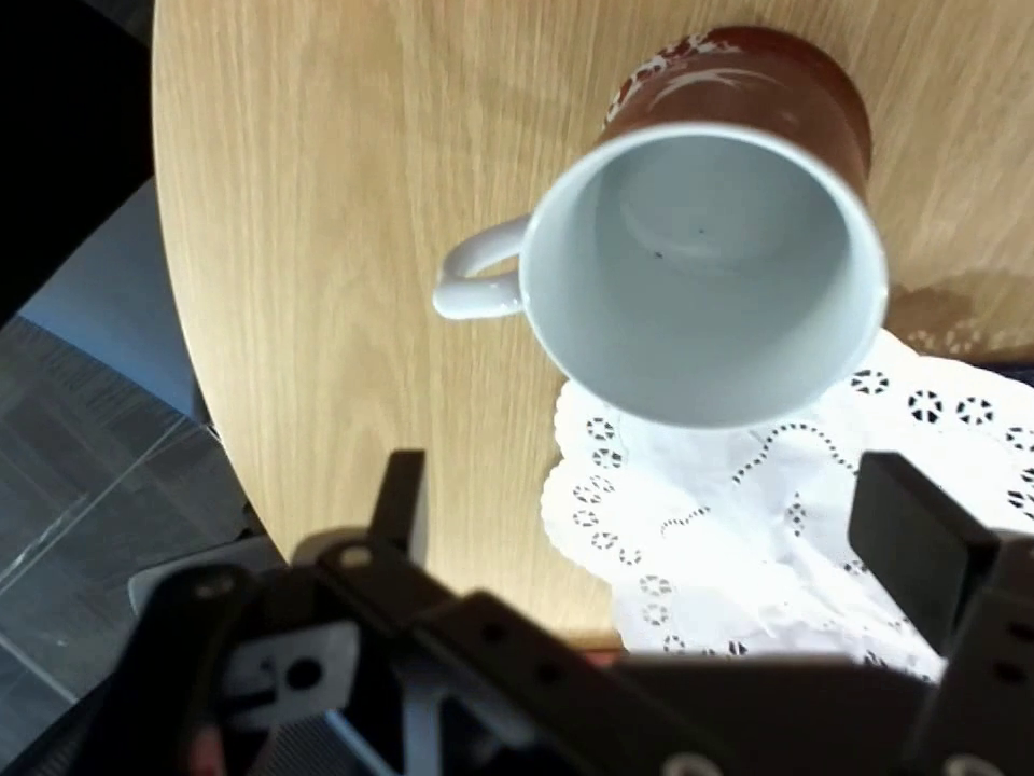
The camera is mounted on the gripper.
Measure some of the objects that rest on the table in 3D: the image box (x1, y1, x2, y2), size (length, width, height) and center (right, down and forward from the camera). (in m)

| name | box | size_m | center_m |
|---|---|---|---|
| brown and white mug | [433, 27, 888, 428] | [0.122, 0.088, 0.091] | [0.042, -0.052, 0.246] |

